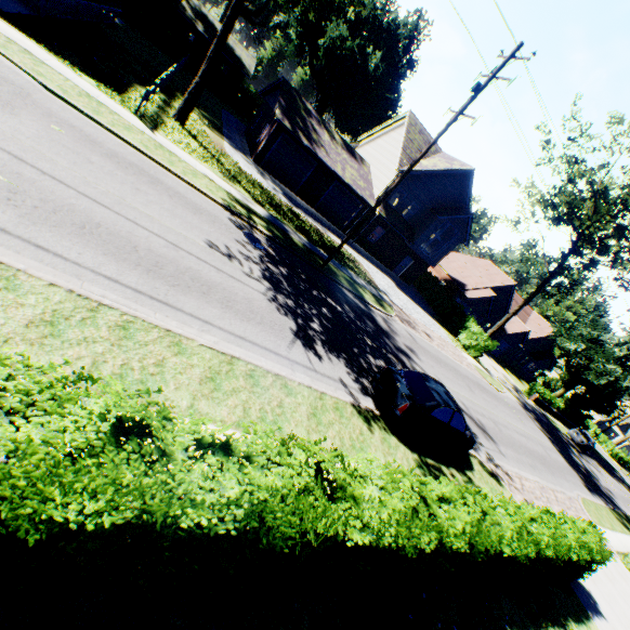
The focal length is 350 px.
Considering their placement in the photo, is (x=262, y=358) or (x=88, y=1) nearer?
(x=262, y=358)

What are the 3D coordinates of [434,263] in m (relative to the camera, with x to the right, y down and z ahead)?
(11.99, -5.10, 34.54)

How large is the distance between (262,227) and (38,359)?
12.1 m

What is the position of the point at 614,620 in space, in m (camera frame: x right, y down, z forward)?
(10.31, 10.53, 11.45)

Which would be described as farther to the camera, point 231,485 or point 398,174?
point 398,174

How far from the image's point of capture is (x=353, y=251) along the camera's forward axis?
2838cm

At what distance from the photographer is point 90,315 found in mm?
5865

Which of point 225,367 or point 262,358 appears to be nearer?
point 225,367

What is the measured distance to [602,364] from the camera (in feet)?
129

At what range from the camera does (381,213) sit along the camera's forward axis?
1178 inches

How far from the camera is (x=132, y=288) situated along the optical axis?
723cm

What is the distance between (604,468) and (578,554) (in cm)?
4440

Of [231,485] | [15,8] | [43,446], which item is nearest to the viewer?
[43,446]

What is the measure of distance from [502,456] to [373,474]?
1452 centimetres

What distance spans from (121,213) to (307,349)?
6.14m

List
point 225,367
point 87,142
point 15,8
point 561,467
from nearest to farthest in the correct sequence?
point 225,367 < point 87,142 < point 15,8 < point 561,467

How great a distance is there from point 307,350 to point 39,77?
12.0m

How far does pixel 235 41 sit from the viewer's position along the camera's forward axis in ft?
164

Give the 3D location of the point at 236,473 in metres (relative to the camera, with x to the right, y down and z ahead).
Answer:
(-0.80, 1.63, 3.54)

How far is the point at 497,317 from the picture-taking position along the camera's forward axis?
43496 mm

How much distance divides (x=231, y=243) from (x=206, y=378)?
696 cm

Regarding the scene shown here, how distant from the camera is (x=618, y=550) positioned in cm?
1804

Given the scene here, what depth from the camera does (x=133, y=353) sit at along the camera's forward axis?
590cm
